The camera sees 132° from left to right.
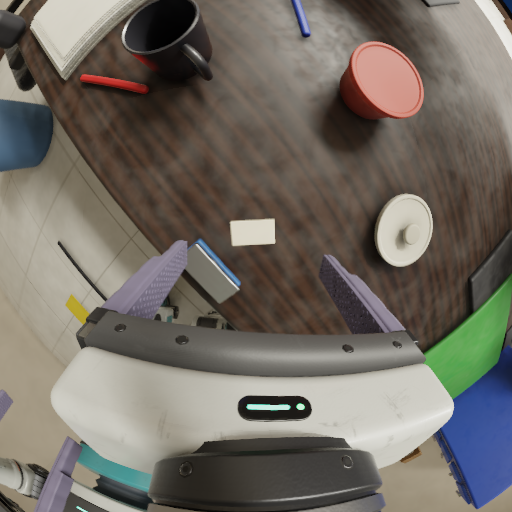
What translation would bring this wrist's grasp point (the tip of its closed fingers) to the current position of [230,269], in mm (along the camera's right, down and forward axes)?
(-37, 17, 117)

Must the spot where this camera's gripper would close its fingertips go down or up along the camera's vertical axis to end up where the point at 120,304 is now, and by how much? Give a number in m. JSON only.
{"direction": "down", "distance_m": 0.021}

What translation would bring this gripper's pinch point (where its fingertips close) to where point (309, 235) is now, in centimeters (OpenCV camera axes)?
(7.6, -3.2, 9.8)

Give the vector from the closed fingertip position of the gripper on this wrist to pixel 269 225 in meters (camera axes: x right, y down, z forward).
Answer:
(0.019, -0.044, 0.090)

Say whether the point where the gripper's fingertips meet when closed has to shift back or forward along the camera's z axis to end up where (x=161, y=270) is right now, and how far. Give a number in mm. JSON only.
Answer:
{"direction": "back", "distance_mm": 70}

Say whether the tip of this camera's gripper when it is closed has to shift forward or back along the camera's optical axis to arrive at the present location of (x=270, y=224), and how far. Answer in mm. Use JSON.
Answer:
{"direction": "forward", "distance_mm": 90}

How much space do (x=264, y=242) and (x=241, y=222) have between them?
4.2cm

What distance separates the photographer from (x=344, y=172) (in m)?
0.273

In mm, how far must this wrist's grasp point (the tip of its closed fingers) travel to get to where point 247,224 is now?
101

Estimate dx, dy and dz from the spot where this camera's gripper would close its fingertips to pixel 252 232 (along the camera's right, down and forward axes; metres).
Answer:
(-0.004, -0.035, 0.094)

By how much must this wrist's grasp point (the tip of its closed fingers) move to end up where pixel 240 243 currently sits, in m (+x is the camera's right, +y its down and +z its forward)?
(-0.021, -0.021, 0.099)

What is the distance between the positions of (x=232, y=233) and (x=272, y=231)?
0.180 ft

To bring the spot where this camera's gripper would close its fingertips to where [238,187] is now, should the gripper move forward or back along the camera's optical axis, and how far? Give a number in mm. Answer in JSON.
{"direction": "forward", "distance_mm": 74}

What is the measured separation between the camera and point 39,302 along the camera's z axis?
126.8 cm

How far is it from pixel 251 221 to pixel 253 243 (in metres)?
0.031

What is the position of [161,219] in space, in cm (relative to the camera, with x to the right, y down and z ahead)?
(-13.6, -5.2, 29.7)

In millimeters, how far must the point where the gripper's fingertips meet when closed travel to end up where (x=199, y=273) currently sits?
121

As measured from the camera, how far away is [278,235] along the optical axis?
0.307 meters

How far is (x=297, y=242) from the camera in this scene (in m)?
0.310

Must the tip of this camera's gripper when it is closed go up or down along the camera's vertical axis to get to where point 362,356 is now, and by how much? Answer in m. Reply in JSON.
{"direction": "down", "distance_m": 0.033}
